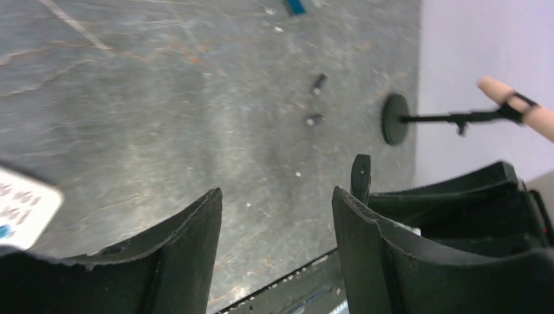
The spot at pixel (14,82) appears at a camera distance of 20 cm.
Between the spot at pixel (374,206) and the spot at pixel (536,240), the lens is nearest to the spot at pixel (536,240).
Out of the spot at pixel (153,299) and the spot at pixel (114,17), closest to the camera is the spot at pixel (153,299).
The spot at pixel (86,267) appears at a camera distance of 4 cm.
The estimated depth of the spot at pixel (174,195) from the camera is 29 cm.
